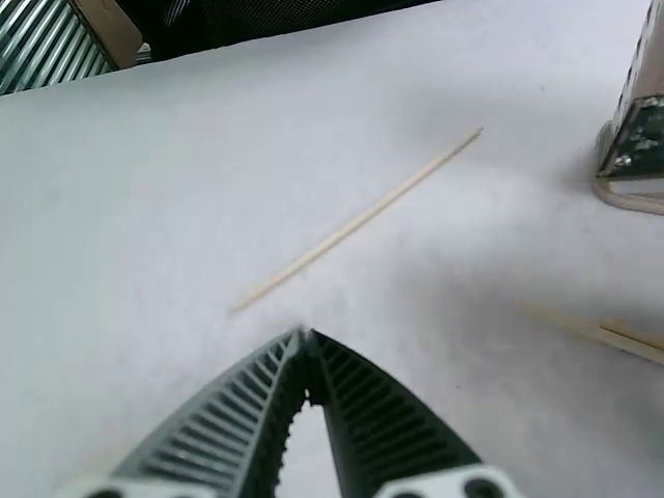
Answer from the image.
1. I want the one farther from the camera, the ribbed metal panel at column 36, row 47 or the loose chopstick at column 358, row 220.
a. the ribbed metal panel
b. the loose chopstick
a.
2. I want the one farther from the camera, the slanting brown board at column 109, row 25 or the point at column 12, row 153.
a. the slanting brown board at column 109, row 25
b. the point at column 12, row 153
a.
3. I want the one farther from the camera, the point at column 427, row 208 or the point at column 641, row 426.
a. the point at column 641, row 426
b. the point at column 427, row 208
b.
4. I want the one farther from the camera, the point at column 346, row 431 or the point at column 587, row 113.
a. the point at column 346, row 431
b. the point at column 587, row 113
b.
